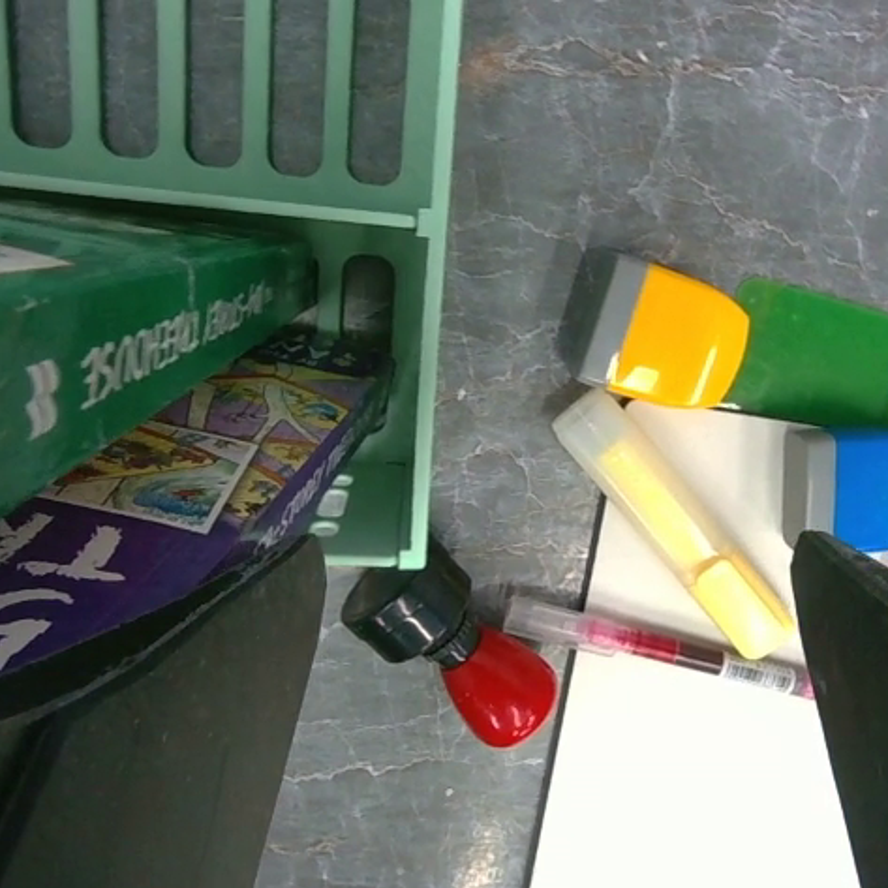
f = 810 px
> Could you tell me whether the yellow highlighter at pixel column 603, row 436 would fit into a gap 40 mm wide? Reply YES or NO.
YES
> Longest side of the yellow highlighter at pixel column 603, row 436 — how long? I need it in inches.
Roughly 4.5 in at its longest.
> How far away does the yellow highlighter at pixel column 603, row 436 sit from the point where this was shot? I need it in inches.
Close to 10.8 in.
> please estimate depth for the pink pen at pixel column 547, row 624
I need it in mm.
295 mm or so.
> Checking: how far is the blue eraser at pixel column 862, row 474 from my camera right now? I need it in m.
Somewhere near 0.276 m.
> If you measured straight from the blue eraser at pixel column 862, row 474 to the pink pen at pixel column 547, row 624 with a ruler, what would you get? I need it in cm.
12.2 cm
